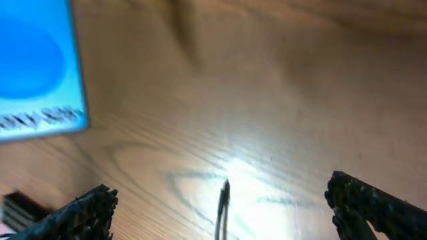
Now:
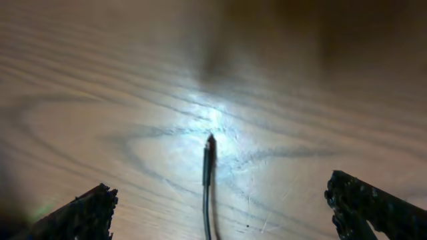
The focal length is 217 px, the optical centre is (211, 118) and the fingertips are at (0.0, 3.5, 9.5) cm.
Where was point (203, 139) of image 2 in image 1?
[221, 182]
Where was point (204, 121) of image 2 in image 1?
[224, 170]
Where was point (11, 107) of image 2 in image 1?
[110, 146]
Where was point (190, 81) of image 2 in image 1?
[219, 145]
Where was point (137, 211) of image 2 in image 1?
[171, 231]
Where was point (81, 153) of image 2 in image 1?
[143, 181]
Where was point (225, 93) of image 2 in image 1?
[239, 155]
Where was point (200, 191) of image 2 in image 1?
[216, 221]
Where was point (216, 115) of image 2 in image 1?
[232, 168]
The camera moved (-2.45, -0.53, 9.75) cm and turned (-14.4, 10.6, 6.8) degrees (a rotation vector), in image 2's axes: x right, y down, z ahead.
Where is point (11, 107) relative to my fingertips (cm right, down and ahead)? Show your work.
Match in image 1: (110, 146)
Lens distortion: small
With the camera's turn undone = (110, 146) rotated by (14.4, -10.6, -6.8) degrees = (58, 107)
Shift in x = 58 - 11 = 47 px
Pixels from centre = 58 - 211 = -153 px
Depth = (focal length * move right - pixels from centre * move ahead) / shift = (217 * (-2.45) - (-153) * 9.75) / 47 = (-531.65 - (-1491.75)) / 47 = 960.1 / 47 = 20.4 cm
Right of the camera ≈ -19.1 cm
Down from the camera ≈ -1.1 cm
From the fingertips = (right, down, depth) - fingertips = (-19.1, -1.1, 20.4) - (0.0, 3.5, 9.5) = (-19.1, -4.6, 10.9) cm
Is that point where the fingertips would close? no
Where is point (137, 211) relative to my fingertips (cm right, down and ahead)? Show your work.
Match in image 1: (171, 231)
Lens distortion: small
With the camera's turn undone = (171, 231) rotated by (14.4, -10.6, -6.8) degrees = (144, 178)
Shift in y = 178 - 211 = -33 px
Pixels from centre = 178 - 118 = 60 px
Depth = (focal length * move down - pixels from centre * move ahead) / shift = (217 * (-0.53) - 60 * 9.75) / (-33) = (-115.01 - 585) / (-33) = -700.01 / (-33) = 21.2 cm
Right of the camera = (x - centre x) * depth / focal length = (137 - 211) * 21.2 / 217 = -7.2 cm
Down from the camera = (y - centre y) * depth / focal length = (211 - 118) * 21.2 / 217 = 9.1 cm
From the fingertips = (right, down, depth) - fingertips = (-7.2, 9.1, 21.2) - (0.0, 3.5, 9.5) = (-7.2, 5.6, 11.7) cm
Is that point where the fingertips would close? no
